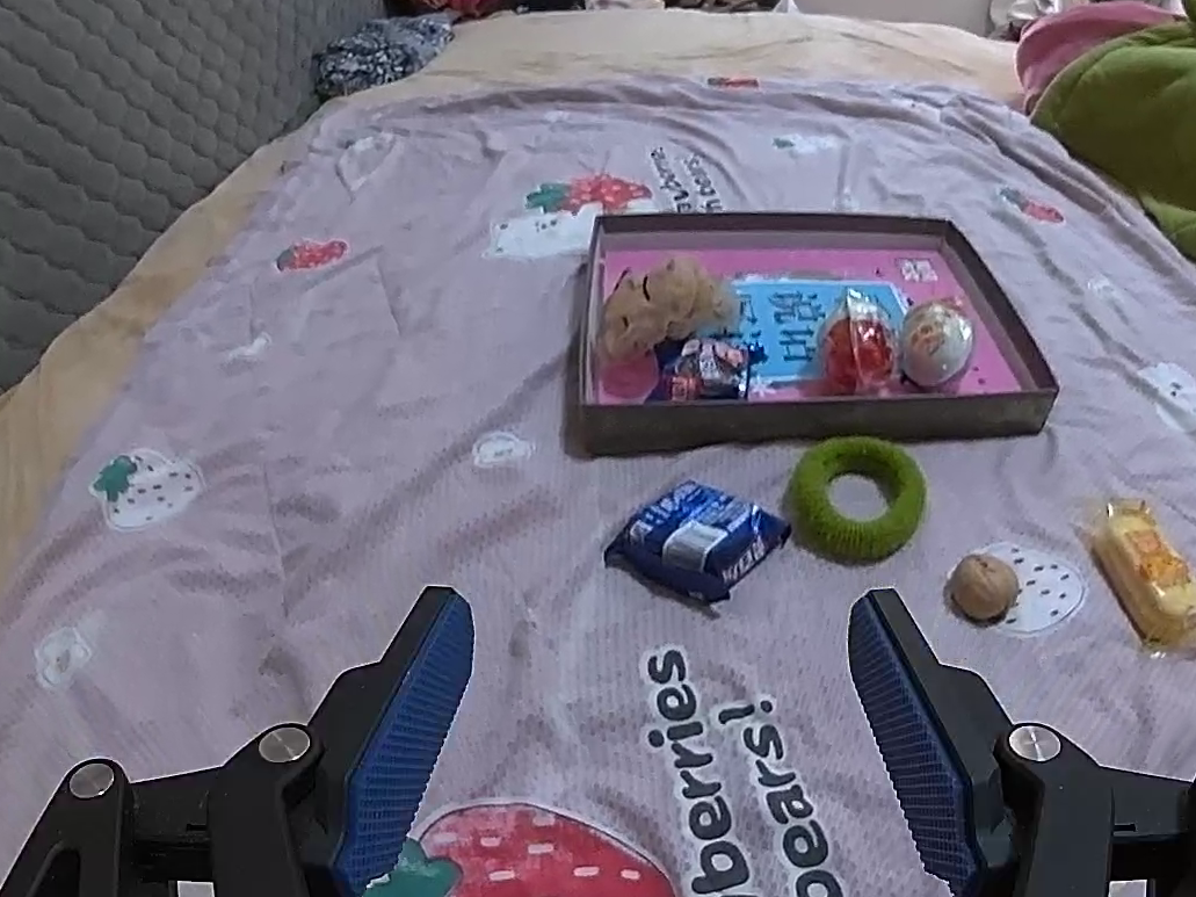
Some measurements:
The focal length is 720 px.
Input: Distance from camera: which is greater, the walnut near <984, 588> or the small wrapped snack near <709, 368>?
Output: The small wrapped snack.
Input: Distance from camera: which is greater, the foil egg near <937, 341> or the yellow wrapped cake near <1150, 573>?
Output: The foil egg.
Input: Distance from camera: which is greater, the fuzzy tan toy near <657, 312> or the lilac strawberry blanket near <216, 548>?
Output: The fuzzy tan toy.
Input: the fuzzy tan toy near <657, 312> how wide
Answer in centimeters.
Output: 4.6 centimeters.
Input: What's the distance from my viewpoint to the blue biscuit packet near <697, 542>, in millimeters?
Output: 328 millimeters.
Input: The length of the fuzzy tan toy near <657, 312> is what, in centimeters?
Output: 8.4 centimeters.
